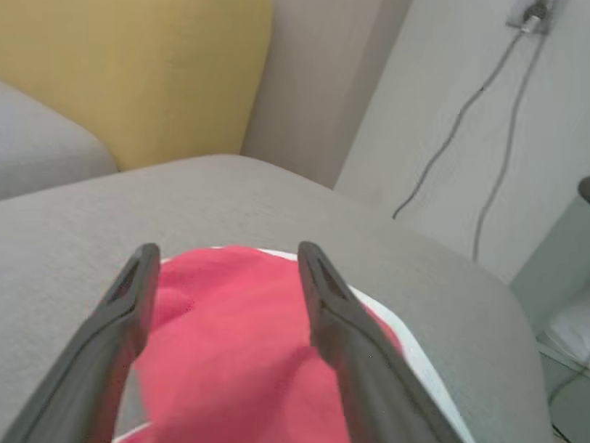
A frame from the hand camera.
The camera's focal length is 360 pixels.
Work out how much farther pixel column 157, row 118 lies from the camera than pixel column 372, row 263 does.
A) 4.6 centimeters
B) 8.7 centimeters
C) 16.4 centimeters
C
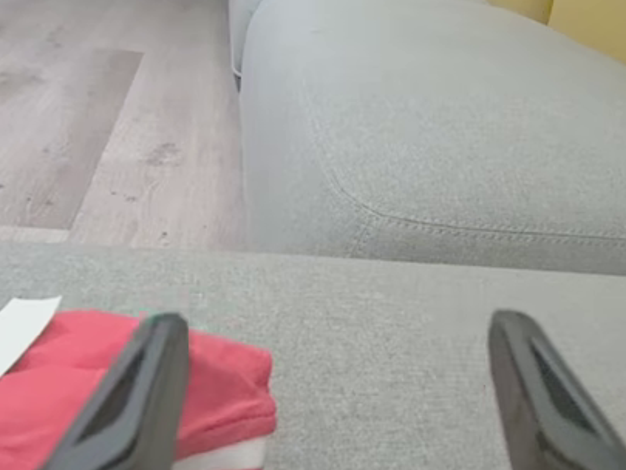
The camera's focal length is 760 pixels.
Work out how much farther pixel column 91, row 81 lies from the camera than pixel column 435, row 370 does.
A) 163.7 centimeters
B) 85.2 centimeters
A
